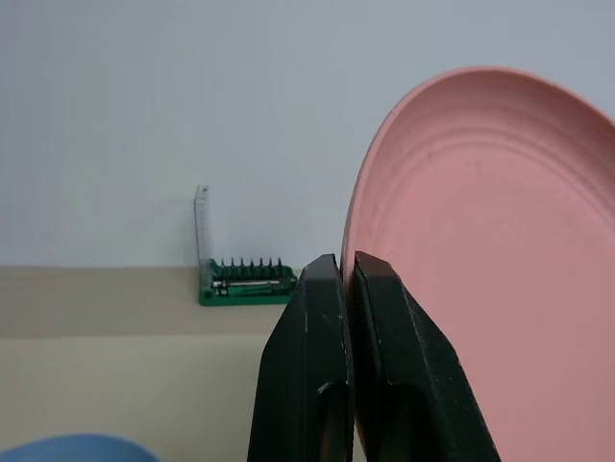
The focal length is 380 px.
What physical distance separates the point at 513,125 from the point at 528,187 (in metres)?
0.028

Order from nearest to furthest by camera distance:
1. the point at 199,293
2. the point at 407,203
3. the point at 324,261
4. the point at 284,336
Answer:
the point at 284,336
the point at 324,261
the point at 407,203
the point at 199,293

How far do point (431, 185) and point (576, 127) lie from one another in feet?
0.279

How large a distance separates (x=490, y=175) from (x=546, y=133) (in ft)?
0.128

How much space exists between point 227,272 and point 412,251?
21.78 inches

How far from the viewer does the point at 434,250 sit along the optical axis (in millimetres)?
138

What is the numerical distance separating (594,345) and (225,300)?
50.5 cm

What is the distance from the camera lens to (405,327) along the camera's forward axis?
0.221 ft

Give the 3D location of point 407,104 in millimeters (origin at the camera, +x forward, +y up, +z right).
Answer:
(129, 43, 34)

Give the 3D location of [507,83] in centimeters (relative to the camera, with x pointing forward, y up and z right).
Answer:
(15.6, 6.2, 8.3)

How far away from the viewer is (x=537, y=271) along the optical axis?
0.157 meters

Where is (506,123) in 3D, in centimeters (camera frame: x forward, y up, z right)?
(16.3, 4.7, 8.6)

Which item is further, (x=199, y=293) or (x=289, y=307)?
(x=199, y=293)

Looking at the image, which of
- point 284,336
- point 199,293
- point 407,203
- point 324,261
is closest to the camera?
point 284,336

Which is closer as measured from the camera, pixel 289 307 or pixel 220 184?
pixel 289 307

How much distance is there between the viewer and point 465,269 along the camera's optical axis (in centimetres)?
14.1

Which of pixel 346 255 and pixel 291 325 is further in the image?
pixel 346 255

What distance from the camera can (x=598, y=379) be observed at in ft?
0.472

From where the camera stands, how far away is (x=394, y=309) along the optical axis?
0.232 ft

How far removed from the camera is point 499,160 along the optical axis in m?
0.163

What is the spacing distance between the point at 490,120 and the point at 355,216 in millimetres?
98

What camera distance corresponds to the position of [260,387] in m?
0.062

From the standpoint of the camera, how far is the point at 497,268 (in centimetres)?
14.8
